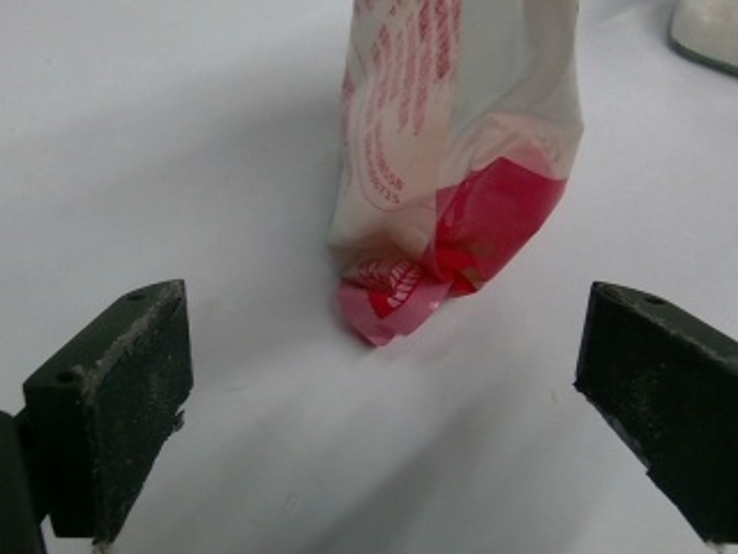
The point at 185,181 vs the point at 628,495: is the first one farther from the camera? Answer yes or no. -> Yes.
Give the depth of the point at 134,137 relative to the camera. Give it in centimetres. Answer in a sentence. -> The camera is 18 centimetres from the point at 134,137.
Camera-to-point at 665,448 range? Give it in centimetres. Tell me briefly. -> Estimated at 8 centimetres.
